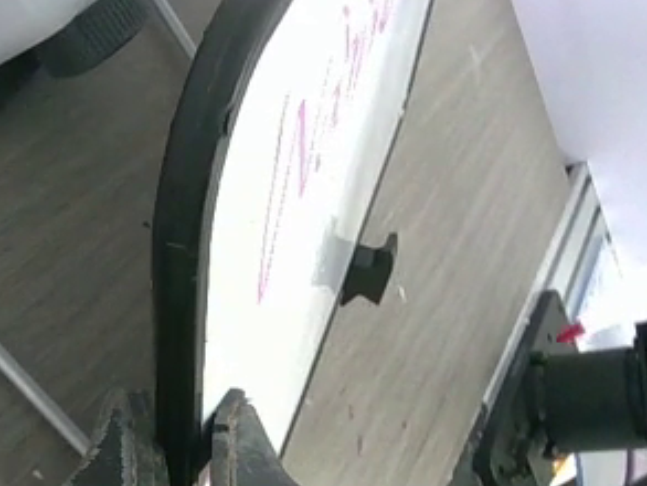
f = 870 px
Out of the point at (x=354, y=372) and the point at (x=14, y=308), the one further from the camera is the point at (x=354, y=372).
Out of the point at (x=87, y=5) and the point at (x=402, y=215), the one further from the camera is the point at (x=402, y=215).
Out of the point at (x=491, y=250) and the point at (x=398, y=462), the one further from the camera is the point at (x=491, y=250).
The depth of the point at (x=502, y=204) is 61.5 cm.
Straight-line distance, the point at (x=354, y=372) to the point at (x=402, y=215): 11.1 cm.
